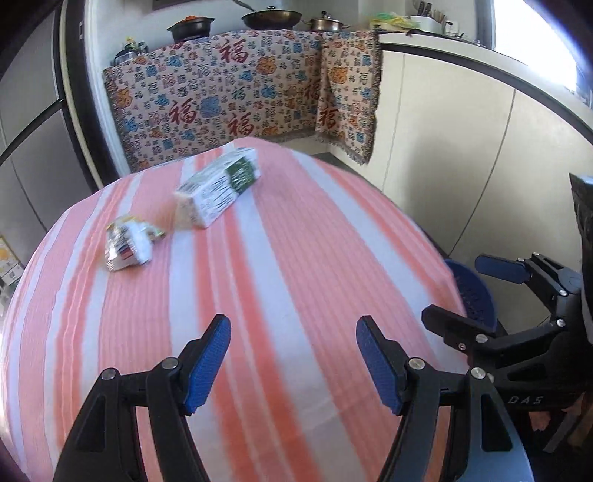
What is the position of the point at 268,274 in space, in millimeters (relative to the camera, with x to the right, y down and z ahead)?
(-22, 16, 201)

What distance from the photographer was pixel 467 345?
0.093 m

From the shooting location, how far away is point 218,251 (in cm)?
22.2

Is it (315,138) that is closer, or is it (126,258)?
(126,258)

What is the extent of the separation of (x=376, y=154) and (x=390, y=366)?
0.977 meters

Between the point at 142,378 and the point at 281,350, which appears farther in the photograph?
the point at 281,350

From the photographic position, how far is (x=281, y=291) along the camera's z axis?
18.9cm

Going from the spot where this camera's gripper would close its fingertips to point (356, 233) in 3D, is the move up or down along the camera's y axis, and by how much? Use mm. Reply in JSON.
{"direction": "up", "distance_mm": 59}

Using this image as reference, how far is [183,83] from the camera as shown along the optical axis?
0.627 m

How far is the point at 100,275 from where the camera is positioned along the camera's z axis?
0.196 m

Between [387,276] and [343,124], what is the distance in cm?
95.1

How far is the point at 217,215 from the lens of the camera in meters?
0.251

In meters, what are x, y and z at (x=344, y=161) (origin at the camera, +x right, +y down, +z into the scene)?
(0.270, -0.500, 1.104)

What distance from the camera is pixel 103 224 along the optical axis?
0.258 meters

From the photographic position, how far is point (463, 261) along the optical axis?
0.616 m

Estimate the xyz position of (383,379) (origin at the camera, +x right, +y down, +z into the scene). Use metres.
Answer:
(0.035, 0.048, 0.074)

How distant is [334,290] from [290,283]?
0.123 feet

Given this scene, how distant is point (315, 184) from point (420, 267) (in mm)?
168

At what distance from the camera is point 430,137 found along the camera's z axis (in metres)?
0.568

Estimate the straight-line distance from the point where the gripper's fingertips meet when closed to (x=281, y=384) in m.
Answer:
0.053

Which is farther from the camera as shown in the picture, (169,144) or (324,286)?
(169,144)

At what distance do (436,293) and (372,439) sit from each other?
0.445 feet

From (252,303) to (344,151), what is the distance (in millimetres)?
1081

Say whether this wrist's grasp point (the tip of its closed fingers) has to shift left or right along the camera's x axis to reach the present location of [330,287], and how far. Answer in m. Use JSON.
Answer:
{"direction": "right", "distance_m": 0.032}

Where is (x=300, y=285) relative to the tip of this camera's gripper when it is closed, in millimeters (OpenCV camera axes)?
(7, -10, 62)

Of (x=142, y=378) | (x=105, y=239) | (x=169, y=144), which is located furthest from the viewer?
(x=169, y=144)

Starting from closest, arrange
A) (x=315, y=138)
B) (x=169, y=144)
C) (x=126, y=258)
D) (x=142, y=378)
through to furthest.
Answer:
(x=142, y=378)
(x=126, y=258)
(x=169, y=144)
(x=315, y=138)
